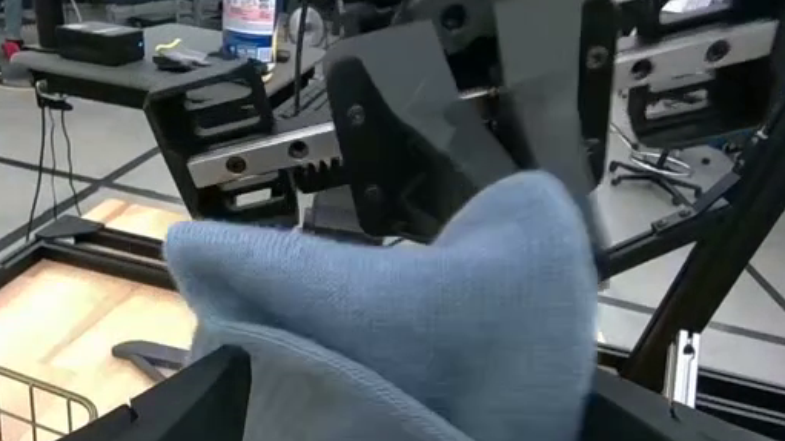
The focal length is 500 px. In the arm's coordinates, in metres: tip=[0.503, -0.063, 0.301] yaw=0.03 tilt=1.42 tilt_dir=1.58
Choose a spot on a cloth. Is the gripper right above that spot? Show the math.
Cloth: pixel (420, 320)
Where the gripper would land: below the image
Gap right in the image: about 0.001 m
Gap up in the image: about -0.020 m (measured parallel to the ground, though from here the point appears above the landing spot)
Image right, in the arm's axes = (cos(yaw), sin(yaw)) = (cos(0.03), sin(0.03)) = (1.000, 0.030)
Image up, in the arm's axes = (-sin(yaw), cos(yaw)) = (-0.030, 1.000)
Move = gap right * image right + gap up * image up = 0.001 * (1.000, 0.030) + (-0.020) * (-0.030, 1.000) = (0.002, -0.020) m
New position = tip + move = (0.503, -0.063) + (0.002, -0.020) = (0.505, -0.083) m
Length of the move = sqrt(0.002^2 + (-0.020)^2) = 0.02010 m
Lined up (within 0.02 m)? 0.02010 >= 0.02, so no
